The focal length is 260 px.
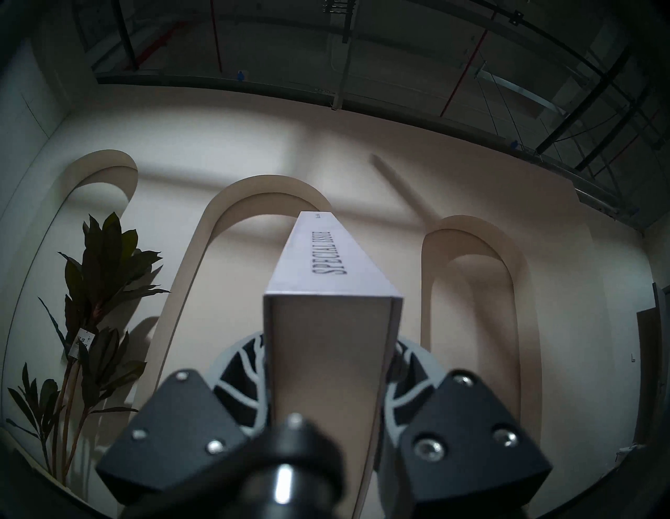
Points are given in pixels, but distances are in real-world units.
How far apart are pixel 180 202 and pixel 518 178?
249.6 cm

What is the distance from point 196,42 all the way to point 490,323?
480.2cm

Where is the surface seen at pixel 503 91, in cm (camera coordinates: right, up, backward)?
(244.5, 233.4, -304.1)

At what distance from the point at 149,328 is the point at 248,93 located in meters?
1.857

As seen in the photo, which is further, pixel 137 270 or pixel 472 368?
pixel 472 368

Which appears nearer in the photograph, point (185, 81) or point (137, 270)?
point (137, 270)

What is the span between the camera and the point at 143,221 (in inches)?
52.82

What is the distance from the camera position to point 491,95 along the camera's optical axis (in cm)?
309.2

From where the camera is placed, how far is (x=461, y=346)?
4.805 ft

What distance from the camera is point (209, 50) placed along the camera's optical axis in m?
3.112

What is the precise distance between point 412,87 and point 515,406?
3.851 m

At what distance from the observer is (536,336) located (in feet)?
4.487

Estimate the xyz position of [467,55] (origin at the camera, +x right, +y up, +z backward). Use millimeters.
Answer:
(1819, 2651, -2811)

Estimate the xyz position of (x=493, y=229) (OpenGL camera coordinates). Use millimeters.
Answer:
(1146, 197, -1674)

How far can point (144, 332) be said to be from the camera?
1106 millimetres

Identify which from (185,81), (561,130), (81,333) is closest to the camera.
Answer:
(81,333)

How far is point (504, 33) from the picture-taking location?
78.89 inches

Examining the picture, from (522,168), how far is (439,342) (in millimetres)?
1714

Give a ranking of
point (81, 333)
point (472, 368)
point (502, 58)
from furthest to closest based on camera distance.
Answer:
point (502, 58)
point (472, 368)
point (81, 333)

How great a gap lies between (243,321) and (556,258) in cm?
216.1

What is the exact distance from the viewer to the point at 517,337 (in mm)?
1523

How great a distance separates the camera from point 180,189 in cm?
146.1

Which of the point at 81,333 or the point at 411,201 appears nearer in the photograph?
the point at 81,333
